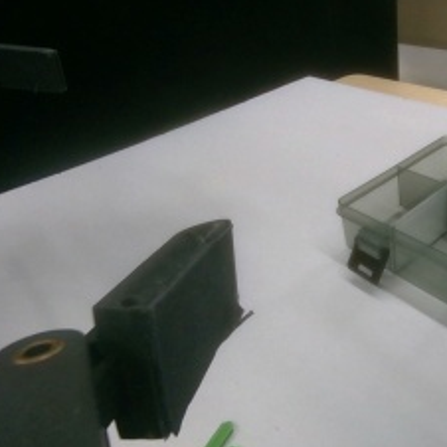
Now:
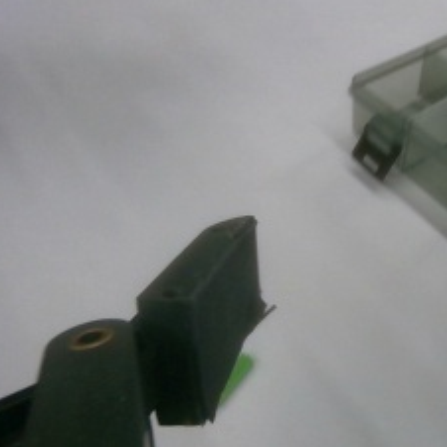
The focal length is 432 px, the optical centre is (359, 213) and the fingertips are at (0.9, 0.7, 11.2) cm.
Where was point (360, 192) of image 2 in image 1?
[359, 297]
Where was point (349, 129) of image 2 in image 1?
[343, 245]
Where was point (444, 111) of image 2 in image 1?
[421, 214]
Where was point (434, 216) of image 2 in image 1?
[429, 308]
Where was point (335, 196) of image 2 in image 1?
[337, 305]
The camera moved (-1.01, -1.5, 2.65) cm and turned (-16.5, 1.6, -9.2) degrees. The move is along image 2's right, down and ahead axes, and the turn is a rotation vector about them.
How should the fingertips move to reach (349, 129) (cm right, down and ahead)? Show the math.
Same point in image 1: (343, 245)
Lens distortion: small
Corrected for the turn = (343, 245) rotated by (16.5, -1.6, 9.2) degrees = (336, 116)
Parallax in x = 336 − 349 = -13 px
Pixels from centre = 336 − 359 = -23 px
Depth = (focal length × move right − pixels from centre × move ahead) / parallax = (432 × (-1.01) − (-23) × 2.65) / (-13) = (-436.32 − (-60.95)) / (-13) = -375.37 / (-13) = 28.9 cm
Right of the camera = (x − centre x) × depth / focal length = (349 − 359) × 28.9 / 432 = -0.7 cm
Down from the camera = (y − centre y) × depth / focal length = (129 − 213) × 28.9 / 432 = -5.6 cm
Offset = (right, down, depth) − fingertips = (-0.7, -5.6, 28.9) − (0.9, 0.7, 11.2) = (-1.6, -6.3, 17.7) cm
Between the fingers? no
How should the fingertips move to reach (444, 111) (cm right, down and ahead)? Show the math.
Same point in image 1: (421, 214)
Lens distortion: small
Corrected for the turn = (421, 214) rotated by (16.5, -1.6, 9.2) degrees = (420, 96)
Parallax in x = 420 − 444 = -24 px
Pixels from centre = 420 − 359 = 61 px
Depth = (focal length × move right − pixels from centre × move ahead) / parallax = (432 × (-1.01) − 61 × 2.65) / (-24) = (-436.32 − 161.65) / (-24) = -597.97 / (-24) = 24.9 cm
Right of the camera = (x − centre x) × depth / focal length = (444 − 359) × 24.9 / 432 = 4.9 cm
Down from the camera = (y − centre y) × depth / focal length = (111 − 213) × 24.9 / 432 = -5.9 cm
Offset = (right, down, depth) − fingertips = (4.9, -5.9, 24.9) − (0.9, 0.7, 11.2) = (4.0, -6.6, 13.7) cm
Between the fingers? no
